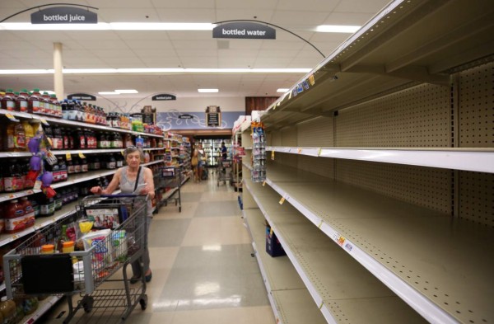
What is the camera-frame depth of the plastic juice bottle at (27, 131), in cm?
232.4
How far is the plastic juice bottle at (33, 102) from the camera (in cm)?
242.0
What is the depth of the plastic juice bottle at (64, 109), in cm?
310.9
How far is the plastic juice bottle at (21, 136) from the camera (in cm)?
223.0
